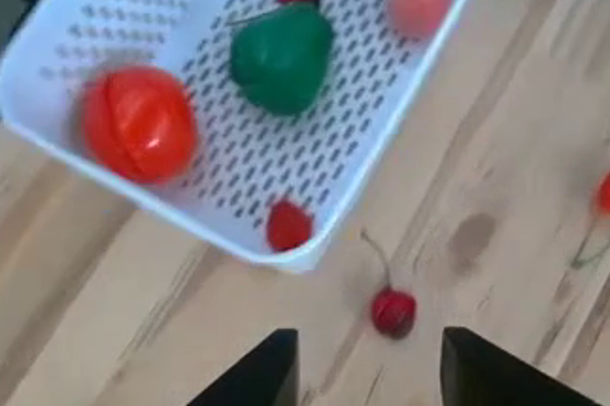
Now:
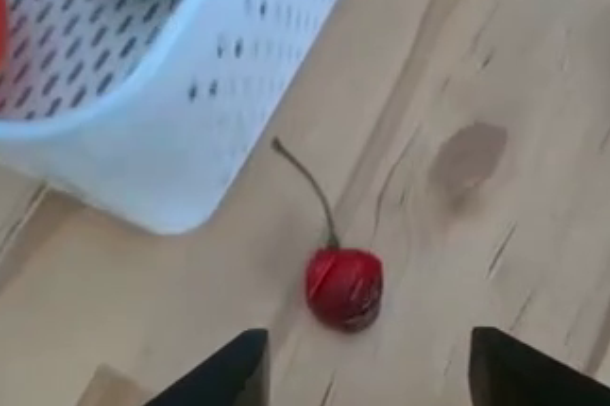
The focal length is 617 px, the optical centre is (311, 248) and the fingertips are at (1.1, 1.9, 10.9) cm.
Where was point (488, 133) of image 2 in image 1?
[485, 221]
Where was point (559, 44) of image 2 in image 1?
[534, 166]
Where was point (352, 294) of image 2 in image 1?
[399, 317]
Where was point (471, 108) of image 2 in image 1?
[476, 205]
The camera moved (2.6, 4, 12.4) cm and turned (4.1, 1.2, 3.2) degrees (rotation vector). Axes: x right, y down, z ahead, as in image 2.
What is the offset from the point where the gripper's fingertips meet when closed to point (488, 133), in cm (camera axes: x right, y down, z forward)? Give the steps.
Same point in image 1: (485, 221)
Lens distortion: small
With the camera's turn undone = (485, 221) rotated by (-4.1, -1.2, -3.2) degrees = (470, 256)
Parallax in y = 256 − 133 = 123 px
Pixels from centre = 256 − 248 = 8 px
Depth = (focal length × move down − pixels from centre × move ahead) / parallax = (617 × 4 − 8 × 12.4) / 123 = (2468 − 99.2) / 123 = 2368.8 / 123 = 19.3 cm
Right of the camera = (x − centre x) × depth / focal length = (488 − 311) × 19.3 / 617 = 5.5 cm
Down from the camera = (y − centre y) × depth / focal length = (133 − 248) × 19.3 / 617 = -3.6 cm
Offset = (right, down, depth) − fingertips = (5.5, -3.6, 19.3) − (1.1, 1.9, 10.9) = (4.4, -5.5, 8.4) cm
Between the fingers? no
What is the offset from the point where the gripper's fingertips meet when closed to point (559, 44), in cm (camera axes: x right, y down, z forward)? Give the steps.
Same point in image 1: (534, 166)
Lens distortion: small
With the camera's turn undone = (534, 166) rotated by (-4.1, -1.2, -3.2) degrees = (514, 199)
Parallax in y = 199 − 44 = 155 px
Pixels from centre = 199 − 248 = -49 px
Depth = (focal length × move down − pixels from centre × move ahead) / parallax = (617 × 4 − (-49) × 12.4) / 155 = (2468 − (-607.6)) / 155 = 3075.6 / 155 = 19.8 cm
Right of the camera = (x − centre x) × depth / focal length = (559 − 311) × 19.8 / 617 = 8.0 cm
Down from the camera = (y − centre y) × depth / focal length = (44 − 248) × 19.8 / 617 = -6.5 cm
Offset = (right, down, depth) − fingertips = (8.0, -6.5, 19.8) − (1.1, 1.9, 10.9) = (6.9, -8.4, 8.9) cm
Between the fingers? no
